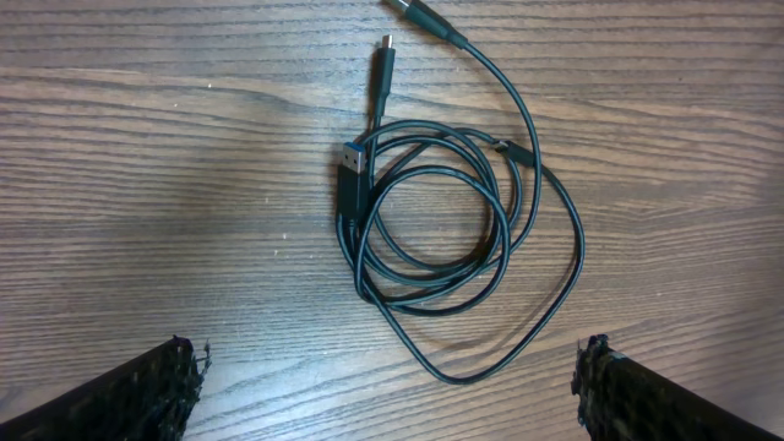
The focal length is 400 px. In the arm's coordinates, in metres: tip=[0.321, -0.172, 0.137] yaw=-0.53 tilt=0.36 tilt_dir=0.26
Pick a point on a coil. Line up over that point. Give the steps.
Coil: at (359, 245)
Spot straight below the gripper: (327, 229)
Error right in the picture ~ 0.016 m
Error up in the picture ~ -0.006 m
Picture right, in the arm's axes = (cos(yaw), sin(yaw)) = (cos(-0.53), sin(-0.53)) = (0.863, -0.506)
Picture up, in the arm's axes = (-sin(yaw), cos(yaw)) = (0.506, 0.863)
Move = error right * picture right + error up * picture up = 0.016 * (0.863, -0.506) + (-0.006) * (0.506, 0.863) = (0.011, -0.013) m
Target = tip + move = (0.321, -0.172) + (0.011, -0.013) = (0.332, -0.185) m
Distance to move = sqrt(0.011**2 + (-0.013)**2) = 0.017 m
Lined up to begin with (within 0.02 m)? 0.017 < 0.02, so yes
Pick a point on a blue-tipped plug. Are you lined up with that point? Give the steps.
Blue-tipped plug: at (352, 165)
Spot straight below the gripper: (327, 229)
Error right in the picture ~ 0.010 m
Error up in the picture ~ 0.040 m
Picture right, in the arm's axes = (cos(yaw), sin(yaw)) = (cos(-0.53), sin(-0.53)) = (0.863, -0.506)
Picture up, in the arm's axes = (-sin(yaw), cos(yaw)) = (0.506, 0.863)
Move = error right * picture right + error up * picture up = 0.010 * (0.863, -0.506) + 0.040 * (0.506, 0.863) = (0.029, 0.029) m
Target = tip + move = (0.321, -0.172) + (0.029, 0.029) = (0.350, -0.143) m
Distance to move = sqrt(0.029**2 + 0.029**2) = 0.041 m
Lined up (within 0.02 m)? 0.041 >= 0.02, so no
